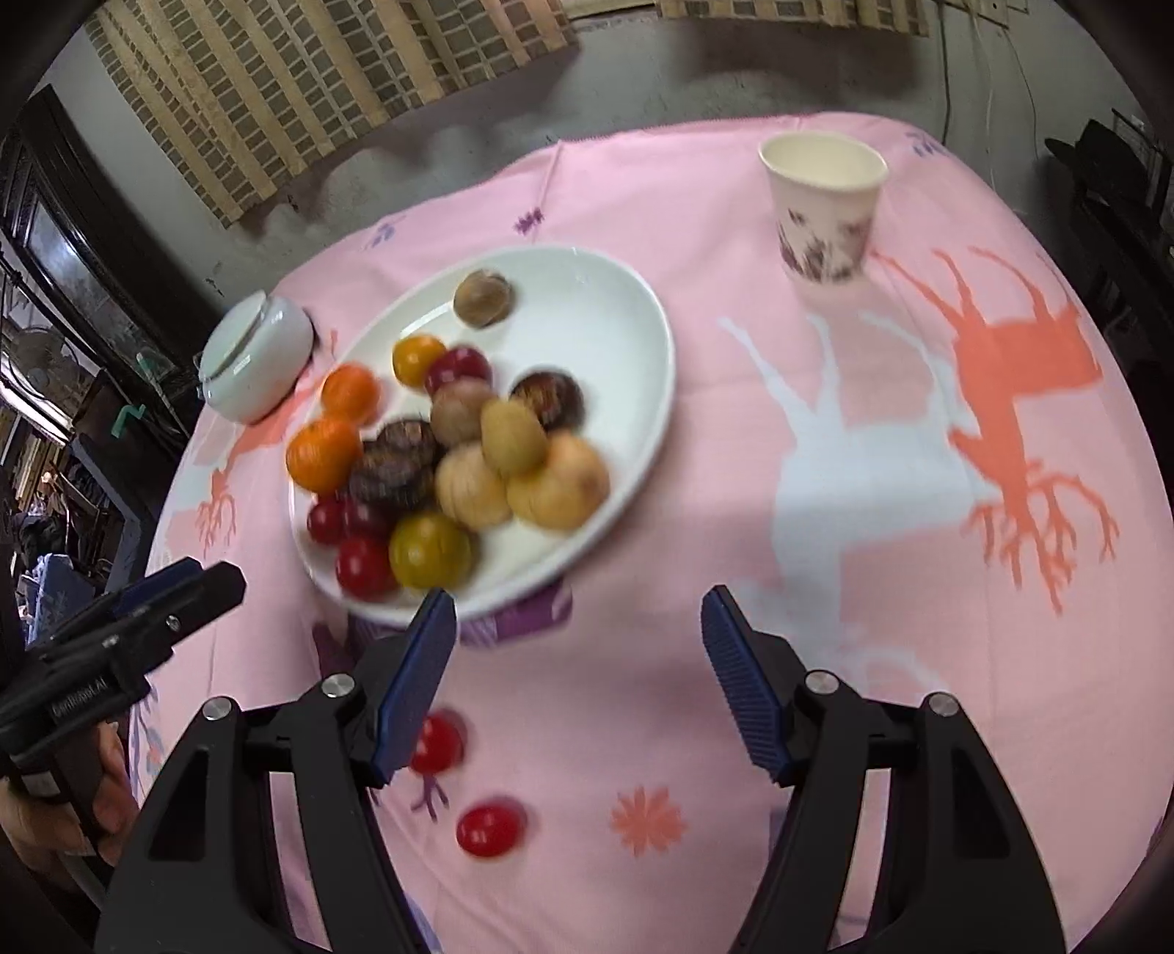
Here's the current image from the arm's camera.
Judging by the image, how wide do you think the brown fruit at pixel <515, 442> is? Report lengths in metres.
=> 0.026 metres.
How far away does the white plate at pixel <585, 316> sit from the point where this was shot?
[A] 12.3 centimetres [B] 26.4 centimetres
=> [B] 26.4 centimetres
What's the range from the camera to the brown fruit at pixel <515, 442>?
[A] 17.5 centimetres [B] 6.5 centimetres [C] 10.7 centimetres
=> [A] 17.5 centimetres
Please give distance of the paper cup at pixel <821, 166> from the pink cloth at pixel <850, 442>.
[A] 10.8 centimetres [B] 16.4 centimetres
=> [B] 16.4 centimetres
